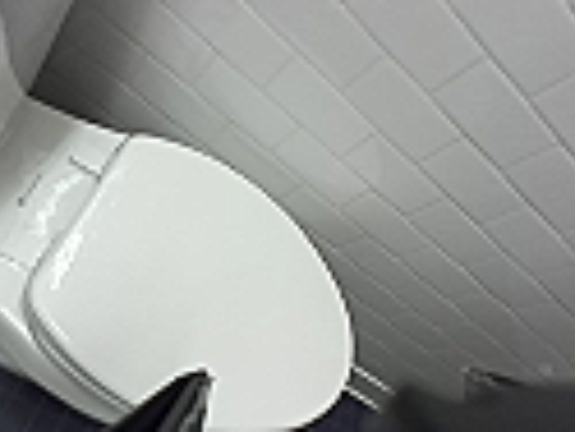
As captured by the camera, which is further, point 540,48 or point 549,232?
point 549,232

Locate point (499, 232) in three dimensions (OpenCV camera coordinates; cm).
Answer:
(33.0, 2.6, 66.1)

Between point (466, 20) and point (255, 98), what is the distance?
12.46 inches

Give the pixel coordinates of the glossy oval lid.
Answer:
(186, 287)

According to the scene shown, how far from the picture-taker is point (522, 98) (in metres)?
0.563

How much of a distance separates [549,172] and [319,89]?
1.157ft

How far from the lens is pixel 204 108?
2.351 feet

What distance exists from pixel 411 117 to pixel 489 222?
20.7 centimetres

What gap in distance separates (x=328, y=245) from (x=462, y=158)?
27.8 centimetres

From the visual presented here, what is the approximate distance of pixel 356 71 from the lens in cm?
59.7

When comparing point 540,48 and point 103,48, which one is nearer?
point 540,48

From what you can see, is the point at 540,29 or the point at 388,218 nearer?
the point at 540,29

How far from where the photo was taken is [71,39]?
68.5 centimetres

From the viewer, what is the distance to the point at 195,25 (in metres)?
0.618

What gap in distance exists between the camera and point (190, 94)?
0.704m

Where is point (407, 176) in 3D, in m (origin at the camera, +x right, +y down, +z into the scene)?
(0.183, -0.060, 0.646)

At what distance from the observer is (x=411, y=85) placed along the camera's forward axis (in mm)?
588

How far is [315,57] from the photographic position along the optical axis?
0.592 m
